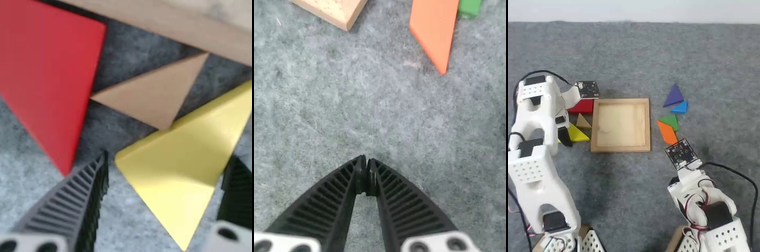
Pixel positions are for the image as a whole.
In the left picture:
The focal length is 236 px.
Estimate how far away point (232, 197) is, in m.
0.094
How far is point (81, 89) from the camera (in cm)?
9.5
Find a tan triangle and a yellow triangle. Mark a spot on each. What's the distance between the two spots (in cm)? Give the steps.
Tan triangle: at (151, 99), depth ≈ 9.9 cm
Yellow triangle: at (187, 163), depth ≈ 11.5 cm
Difference in the image plane ≈ 3.4 cm
Depth difference = 11.5 - 9.9 = 1.6 cm
Straight-line distance = √(difference in the image plane² + depth difference²) = √(3.4² + 1.6²) = 3.8 cm
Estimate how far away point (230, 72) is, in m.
0.102
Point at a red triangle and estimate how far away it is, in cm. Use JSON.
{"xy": [41, 69], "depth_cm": 9.1}
